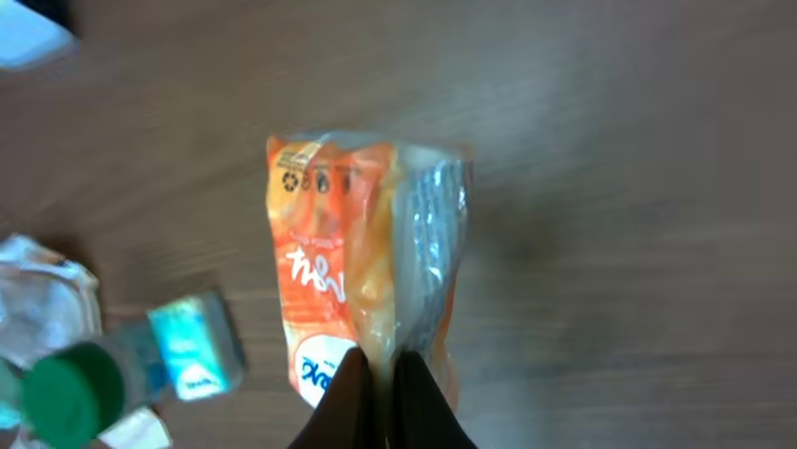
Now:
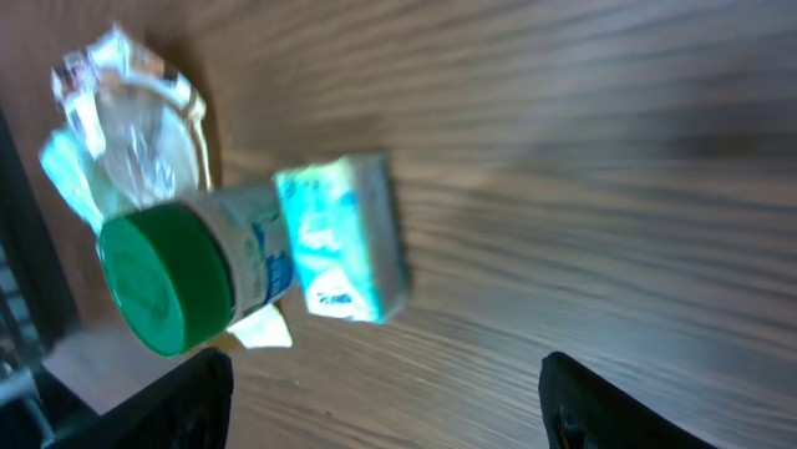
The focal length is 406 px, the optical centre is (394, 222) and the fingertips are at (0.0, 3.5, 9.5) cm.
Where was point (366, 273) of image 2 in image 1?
[214, 360]
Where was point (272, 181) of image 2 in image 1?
[147, 317]
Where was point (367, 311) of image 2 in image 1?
[220, 384]
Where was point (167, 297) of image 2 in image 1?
[80, 410]
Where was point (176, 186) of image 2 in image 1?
[65, 337]
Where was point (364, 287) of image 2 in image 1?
[214, 369]
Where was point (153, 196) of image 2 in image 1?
[44, 347]
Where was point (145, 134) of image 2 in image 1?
[39, 305]
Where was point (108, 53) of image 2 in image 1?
[9, 253]
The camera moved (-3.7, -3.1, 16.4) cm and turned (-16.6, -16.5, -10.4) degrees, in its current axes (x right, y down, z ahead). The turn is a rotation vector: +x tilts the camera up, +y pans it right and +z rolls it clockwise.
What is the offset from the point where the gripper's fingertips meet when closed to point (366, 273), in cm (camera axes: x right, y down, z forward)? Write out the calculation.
Same point in image 1: (214, 360)
Lens distortion: small
With the camera's turn undone = (214, 360) rotated by (16.6, 16.5, 10.4) degrees = (337, 211)
Parallax in y = 211 - 273 = -62 px
Pixels from centre = 211 - 222 = -11 px
Depth = (focal length * move down - pixels from centre * move ahead) / parallax = (406 * (-3.1) - (-11) * 16.4) / (-62) = (-1258.6 - (-180.4)) / (-62) = -1078.2 / (-62) = 17.4 cm
Right of the camera = (x - centre x) * depth / focal length = (366 - 394) * 17.4 / 406 = -1.2 cm
Down from the camera = (y - centre y) * depth / focal length = (273 - 222) * 17.4 / 406 = 2.2 cm
Offset = (right, down, depth) - fingertips = (-1.2, 2.2, 17.4) - (0.0, 3.5, 9.5) = (-1.2, -1.3, 7.9) cm
Between the fingers? no
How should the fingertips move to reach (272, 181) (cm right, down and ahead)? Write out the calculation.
Same point in image 1: (147, 317)
Lens distortion: small, but the point shifts too little to triangulate reliably
Depth by eye ≈ 22.1 cm
Right of the camera = (x - centre x) * depth / focal length = (272 - 394) * 22.1 / 406 = -6.6 cm
Down from the camera = (y - centre y) * depth / focal length = (181 - 222) * 22.1 / 406 = -2.2 cm
Offset = (right, down, depth) - fingertips = (-6.6, -2.2, 22.1) - (0.0, 3.5, 9.5) = (-6.6, -5.7, 12.6) cm
Between the fingers? no
